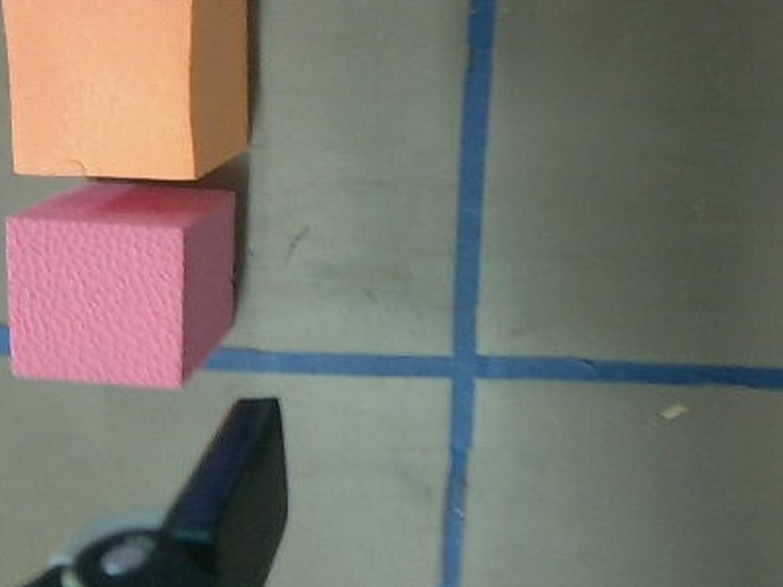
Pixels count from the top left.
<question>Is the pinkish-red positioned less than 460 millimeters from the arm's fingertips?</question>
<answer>Yes</answer>
